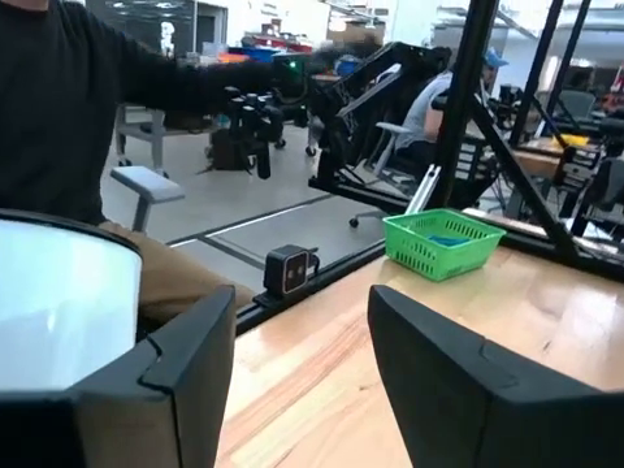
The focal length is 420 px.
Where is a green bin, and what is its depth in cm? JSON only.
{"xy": [440, 260], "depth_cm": 54.8}
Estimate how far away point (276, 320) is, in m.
0.45
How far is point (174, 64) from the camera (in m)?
0.80
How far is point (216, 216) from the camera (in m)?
3.12
